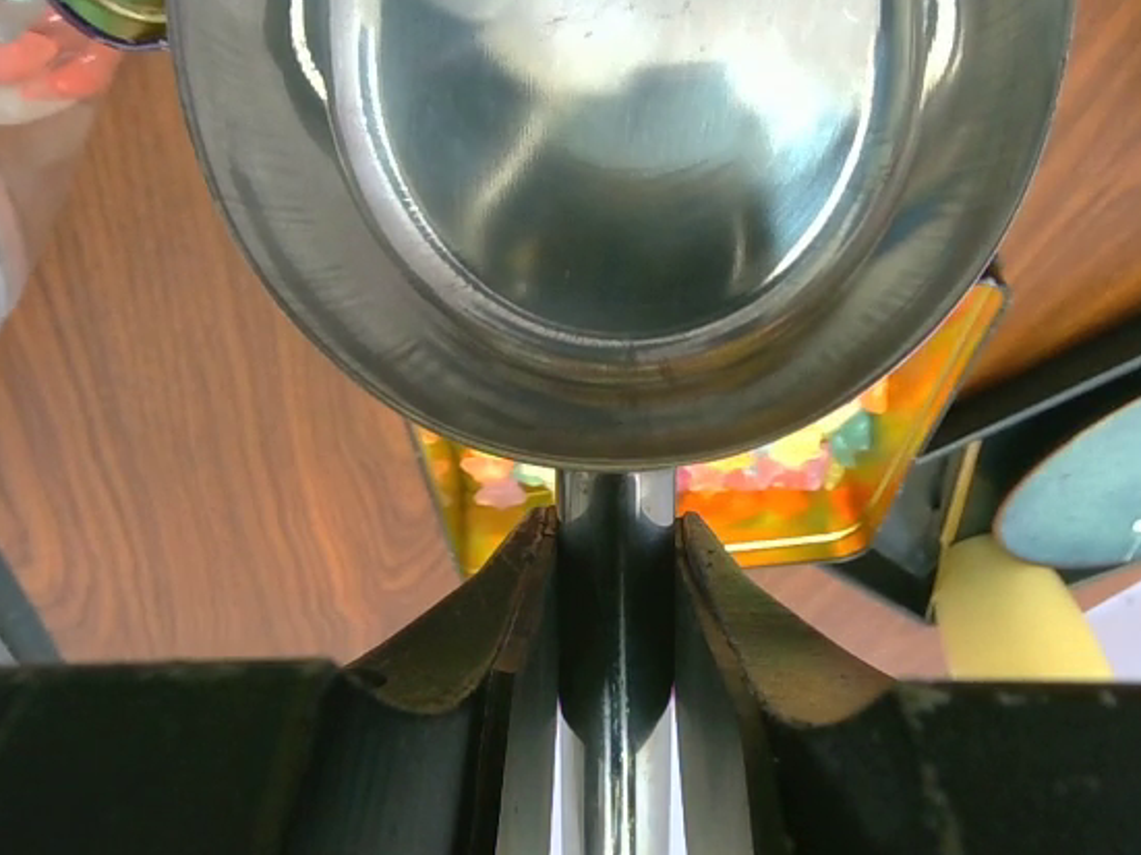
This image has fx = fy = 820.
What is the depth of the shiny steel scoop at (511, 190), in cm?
11.1
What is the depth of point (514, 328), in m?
0.12
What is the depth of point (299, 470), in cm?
34.2
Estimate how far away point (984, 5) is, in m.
0.11
